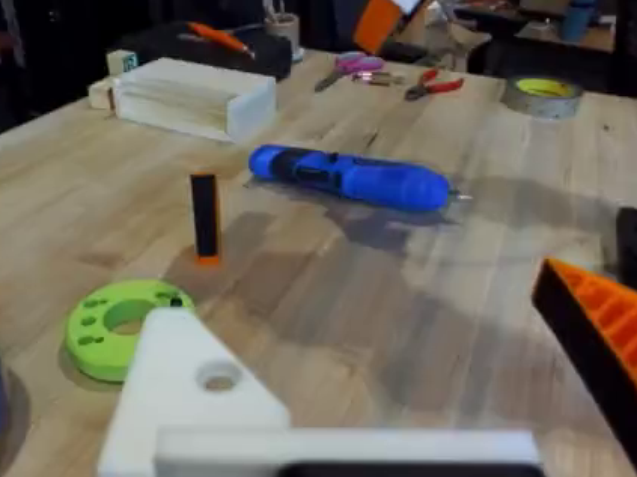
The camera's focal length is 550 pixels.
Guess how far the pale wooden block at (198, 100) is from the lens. That's 27.1 in.
